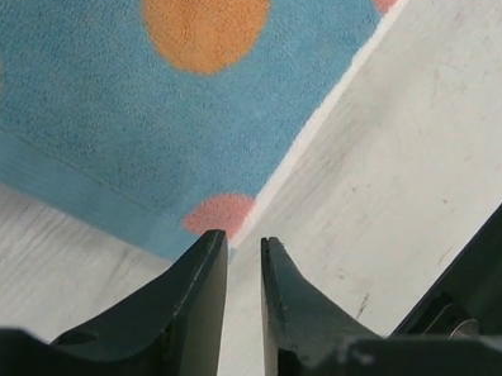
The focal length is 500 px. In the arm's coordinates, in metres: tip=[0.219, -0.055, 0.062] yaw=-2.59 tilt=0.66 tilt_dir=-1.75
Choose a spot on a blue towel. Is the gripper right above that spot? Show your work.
Blue towel: at (141, 38)
Going straight down, the gripper lands at: (185, 184)
Error right in the image ≈ -0.012 m
Error up in the image ≈ 0.055 m
Image right, in the arm's axes = (cos(yaw), sin(yaw)) = (cos(-2.59), sin(-2.59)) = (-0.852, -0.524)
Image up, in the arm's axes = (-sin(yaw), cos(yaw)) = (0.524, -0.852)
Move = error right × image right + error up × image up = -0.012 × (-0.852, -0.524) + 0.055 × (0.524, -0.852) = (0.039, -0.041) m
New position = tip + move = (0.219, -0.055) + (0.039, -0.041) = (0.258, -0.096) m
Length of the move = √(0.039² + (-0.041)²) = 0.057 m
Lined up (within 0.02 m)? 0.057 ≥ 0.02, so no
